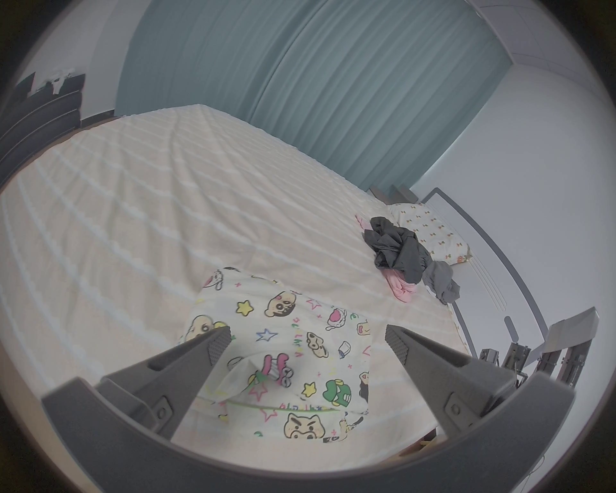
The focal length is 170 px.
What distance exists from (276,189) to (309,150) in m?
1.05

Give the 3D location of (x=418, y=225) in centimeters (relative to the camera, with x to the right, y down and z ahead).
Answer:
(80.1, -14.9, 106.0)

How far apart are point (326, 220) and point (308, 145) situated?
3.539 ft

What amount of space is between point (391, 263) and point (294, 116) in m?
1.33

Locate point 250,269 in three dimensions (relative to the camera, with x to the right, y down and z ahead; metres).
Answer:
(-0.105, 0.041, 0.294)

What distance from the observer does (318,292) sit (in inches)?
13.45

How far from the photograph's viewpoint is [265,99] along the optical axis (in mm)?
1025

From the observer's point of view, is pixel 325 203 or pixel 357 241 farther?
pixel 325 203

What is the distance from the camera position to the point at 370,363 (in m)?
0.29

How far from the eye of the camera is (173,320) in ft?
0.56

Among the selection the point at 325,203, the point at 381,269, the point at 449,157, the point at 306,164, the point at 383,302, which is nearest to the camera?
the point at 383,302

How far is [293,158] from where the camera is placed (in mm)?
876

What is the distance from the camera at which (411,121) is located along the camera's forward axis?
111.1 cm

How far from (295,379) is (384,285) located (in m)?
0.43

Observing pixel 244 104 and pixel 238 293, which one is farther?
pixel 244 104

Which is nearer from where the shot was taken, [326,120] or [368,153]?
[326,120]

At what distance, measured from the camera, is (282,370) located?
0.17 metres

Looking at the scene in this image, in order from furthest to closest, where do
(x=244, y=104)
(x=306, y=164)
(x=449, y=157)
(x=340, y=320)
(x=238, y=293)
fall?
(x=449, y=157)
(x=244, y=104)
(x=306, y=164)
(x=340, y=320)
(x=238, y=293)

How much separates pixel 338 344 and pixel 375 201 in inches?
46.95

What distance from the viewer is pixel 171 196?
28.2 cm

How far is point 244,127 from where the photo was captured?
83.7 centimetres

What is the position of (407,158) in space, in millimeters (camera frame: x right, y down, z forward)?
(1004, -888, 1394)

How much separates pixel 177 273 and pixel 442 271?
1.10 meters
